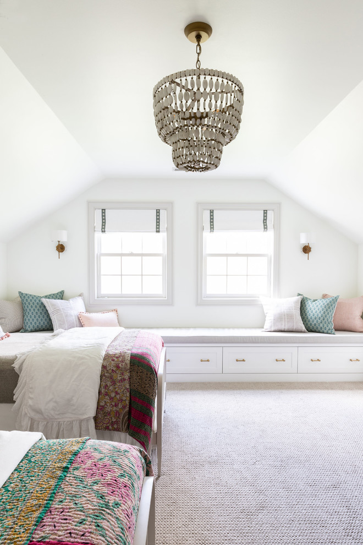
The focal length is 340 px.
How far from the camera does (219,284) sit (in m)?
4.79

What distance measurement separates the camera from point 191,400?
357 cm

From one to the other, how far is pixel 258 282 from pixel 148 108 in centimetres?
291

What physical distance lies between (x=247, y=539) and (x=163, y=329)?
2.84 meters

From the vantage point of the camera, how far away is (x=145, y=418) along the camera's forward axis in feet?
7.40

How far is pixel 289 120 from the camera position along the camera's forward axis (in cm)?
277

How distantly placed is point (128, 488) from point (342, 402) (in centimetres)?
307

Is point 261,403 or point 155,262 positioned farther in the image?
point 155,262

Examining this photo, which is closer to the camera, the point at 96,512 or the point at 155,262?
the point at 96,512

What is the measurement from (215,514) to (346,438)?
4.77 ft

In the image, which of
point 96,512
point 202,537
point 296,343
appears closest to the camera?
point 96,512

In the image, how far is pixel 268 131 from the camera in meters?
3.00

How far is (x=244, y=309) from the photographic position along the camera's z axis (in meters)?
4.69

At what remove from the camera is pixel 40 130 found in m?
2.75

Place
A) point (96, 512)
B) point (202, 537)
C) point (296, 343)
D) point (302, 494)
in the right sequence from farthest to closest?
point (296, 343), point (302, 494), point (202, 537), point (96, 512)

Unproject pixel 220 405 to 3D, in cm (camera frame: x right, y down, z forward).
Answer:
(39, 135, 345)

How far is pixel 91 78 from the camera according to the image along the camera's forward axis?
7.25 feet

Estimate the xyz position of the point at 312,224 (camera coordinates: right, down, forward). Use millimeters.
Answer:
(1811, -665, 4691)

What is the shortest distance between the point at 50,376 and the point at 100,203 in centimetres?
283

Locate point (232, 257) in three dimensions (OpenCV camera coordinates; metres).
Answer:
(0.73, -0.21, 4.79)

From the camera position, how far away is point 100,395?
7.56ft

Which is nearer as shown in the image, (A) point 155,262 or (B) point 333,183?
(B) point 333,183

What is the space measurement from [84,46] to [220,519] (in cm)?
273
